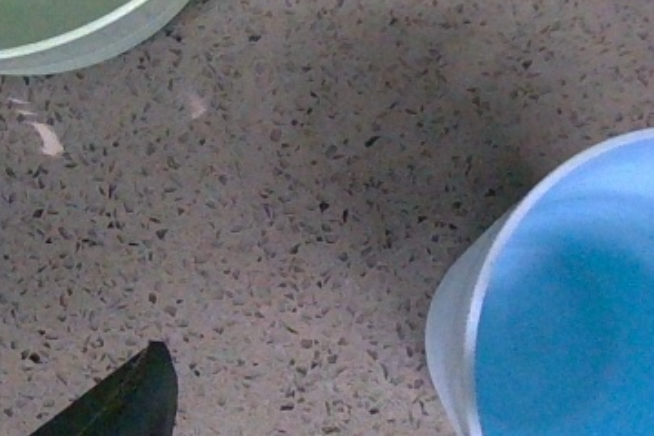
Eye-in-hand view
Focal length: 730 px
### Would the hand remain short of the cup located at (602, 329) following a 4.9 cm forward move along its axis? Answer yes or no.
Yes

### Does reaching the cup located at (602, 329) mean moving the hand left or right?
Right

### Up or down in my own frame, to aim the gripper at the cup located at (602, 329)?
Down

